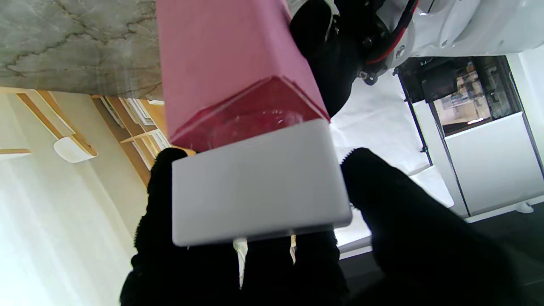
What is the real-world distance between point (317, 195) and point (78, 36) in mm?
388

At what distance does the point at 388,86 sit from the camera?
1590 mm

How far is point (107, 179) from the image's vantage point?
374 millimetres

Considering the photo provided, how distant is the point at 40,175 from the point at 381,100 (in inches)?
68.37

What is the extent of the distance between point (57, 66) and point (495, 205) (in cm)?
487.9

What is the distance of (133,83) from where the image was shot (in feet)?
1.540

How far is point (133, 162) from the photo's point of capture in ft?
1.405

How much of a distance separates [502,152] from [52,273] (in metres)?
4.831

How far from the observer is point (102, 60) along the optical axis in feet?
1.203

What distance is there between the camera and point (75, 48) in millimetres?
318

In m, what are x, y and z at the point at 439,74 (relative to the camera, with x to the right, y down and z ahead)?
(2.677, -1.244, 3.551)

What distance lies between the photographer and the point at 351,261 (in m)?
3.351

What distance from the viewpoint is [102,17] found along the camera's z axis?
28.6 centimetres

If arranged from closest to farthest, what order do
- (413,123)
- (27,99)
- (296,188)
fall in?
(296,188)
(27,99)
(413,123)

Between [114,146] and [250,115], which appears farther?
[114,146]

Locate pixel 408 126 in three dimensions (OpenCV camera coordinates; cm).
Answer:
(96.4, -18.9, 156.5)

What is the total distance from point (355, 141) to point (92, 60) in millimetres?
1563

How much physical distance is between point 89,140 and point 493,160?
471.6 cm

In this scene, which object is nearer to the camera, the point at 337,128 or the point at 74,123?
the point at 74,123

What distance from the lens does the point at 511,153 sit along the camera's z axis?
3321mm

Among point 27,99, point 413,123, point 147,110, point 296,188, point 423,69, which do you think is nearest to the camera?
point 296,188

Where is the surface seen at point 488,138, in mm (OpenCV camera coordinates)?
(3298, -237, 3395)

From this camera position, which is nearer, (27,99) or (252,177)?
(252,177)
